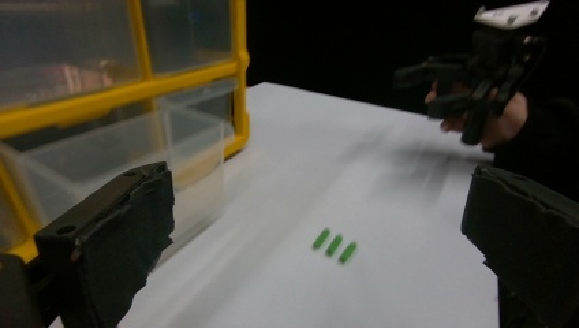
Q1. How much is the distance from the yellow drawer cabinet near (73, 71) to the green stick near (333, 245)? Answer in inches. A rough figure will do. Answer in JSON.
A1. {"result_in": 10}

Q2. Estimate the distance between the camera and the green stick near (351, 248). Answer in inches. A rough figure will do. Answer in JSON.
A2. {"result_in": 11}

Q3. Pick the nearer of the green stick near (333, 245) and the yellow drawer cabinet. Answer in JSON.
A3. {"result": "yellow drawer cabinet"}

